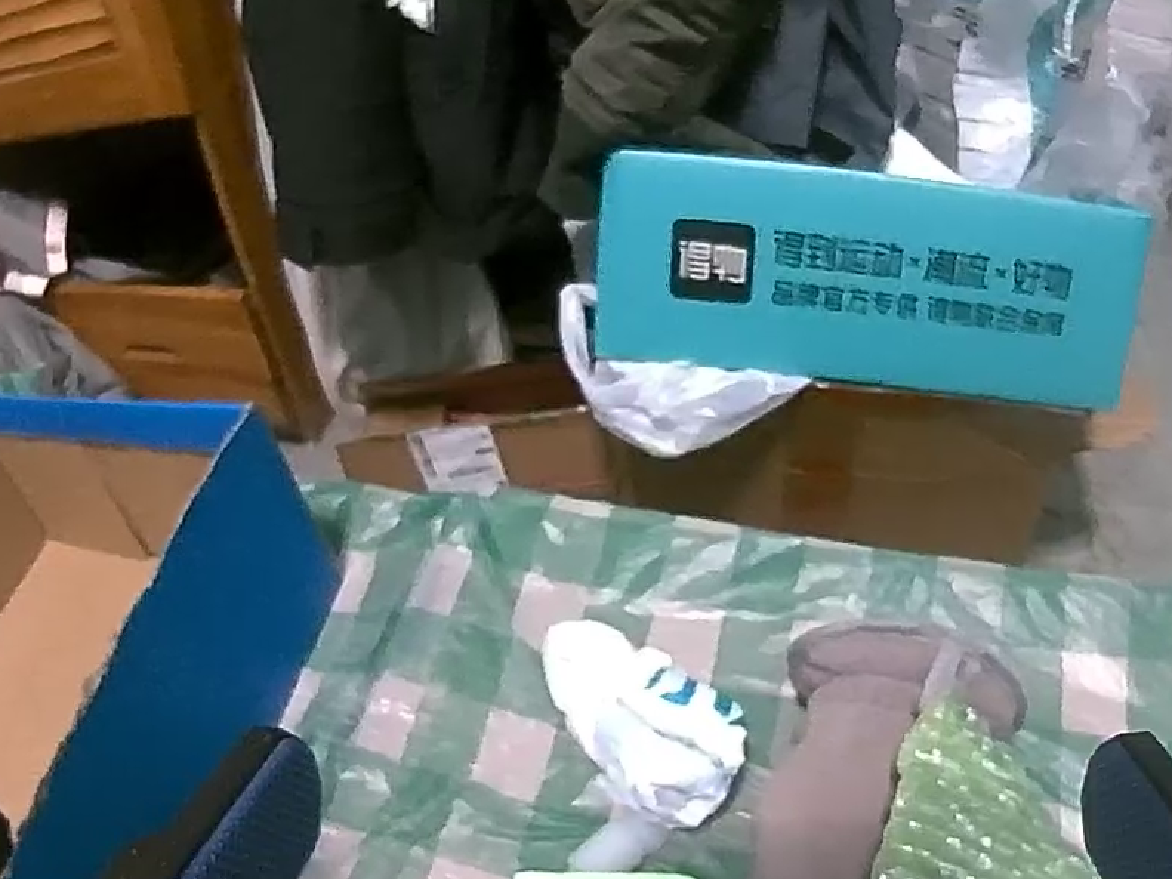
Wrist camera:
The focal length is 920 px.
The z-distance from the camera to the teal box is 0.55 m.
The estimated width of the teal box is 0.13 m.
